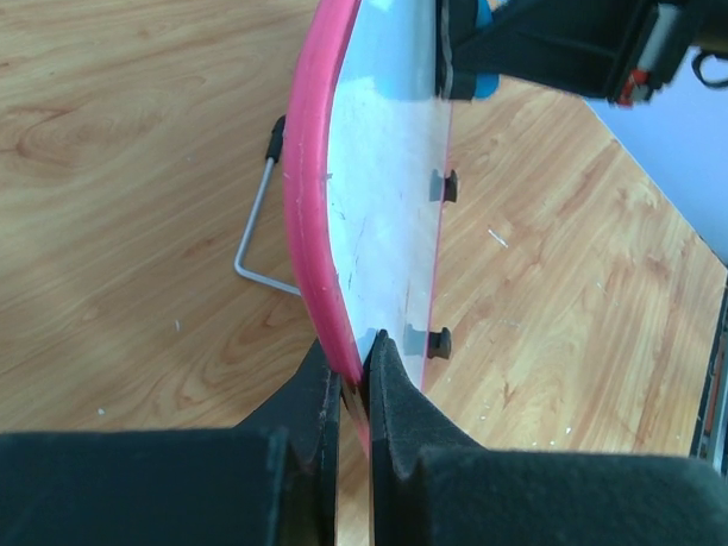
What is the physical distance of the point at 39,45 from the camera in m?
0.34

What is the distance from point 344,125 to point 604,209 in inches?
24.23

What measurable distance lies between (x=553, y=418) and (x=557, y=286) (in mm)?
144

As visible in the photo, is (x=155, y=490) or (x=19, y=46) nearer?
(x=155, y=490)

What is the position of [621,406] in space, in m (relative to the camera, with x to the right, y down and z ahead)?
(0.248, 0.129, 0.493)

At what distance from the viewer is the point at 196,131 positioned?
0.37 metres

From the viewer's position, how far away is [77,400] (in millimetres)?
261

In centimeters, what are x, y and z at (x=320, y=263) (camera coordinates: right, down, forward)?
(-0.8, -0.2, 9.0)

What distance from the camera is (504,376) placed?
429 mm

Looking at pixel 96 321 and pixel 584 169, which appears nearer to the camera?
pixel 96 321

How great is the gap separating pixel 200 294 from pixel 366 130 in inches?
8.66

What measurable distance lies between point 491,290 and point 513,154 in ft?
0.66

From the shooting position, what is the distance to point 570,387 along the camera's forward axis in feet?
1.53

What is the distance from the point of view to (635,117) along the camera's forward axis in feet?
2.68

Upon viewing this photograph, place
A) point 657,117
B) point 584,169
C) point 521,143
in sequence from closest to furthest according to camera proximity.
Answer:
point 521,143 < point 584,169 < point 657,117

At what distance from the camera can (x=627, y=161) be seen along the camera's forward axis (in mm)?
738

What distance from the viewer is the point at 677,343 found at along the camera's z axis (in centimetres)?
59.7
